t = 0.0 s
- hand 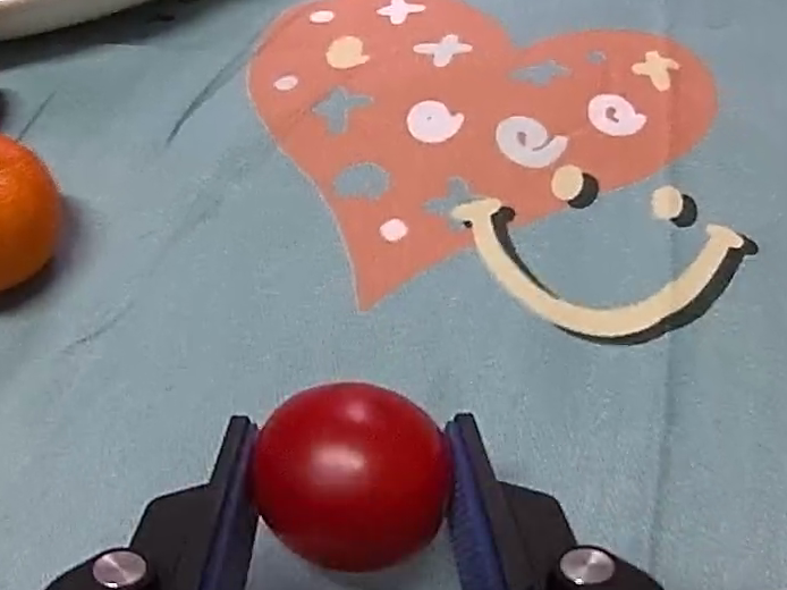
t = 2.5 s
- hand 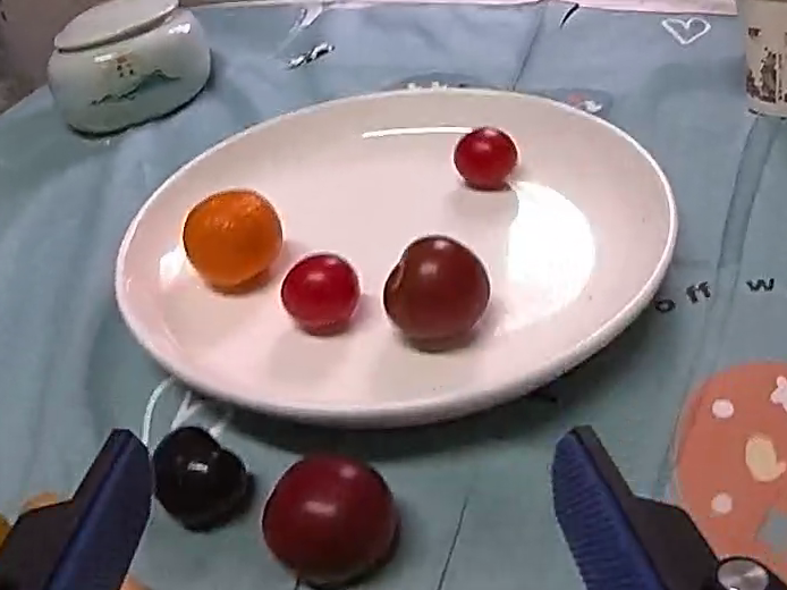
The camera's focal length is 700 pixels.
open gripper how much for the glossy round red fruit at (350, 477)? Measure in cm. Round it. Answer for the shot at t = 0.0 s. ~3 cm
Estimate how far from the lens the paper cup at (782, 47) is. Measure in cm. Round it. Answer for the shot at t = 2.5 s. ~36 cm
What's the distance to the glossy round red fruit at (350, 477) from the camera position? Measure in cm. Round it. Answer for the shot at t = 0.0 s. ~10 cm
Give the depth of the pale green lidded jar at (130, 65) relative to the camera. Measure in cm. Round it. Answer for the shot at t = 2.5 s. ~49 cm
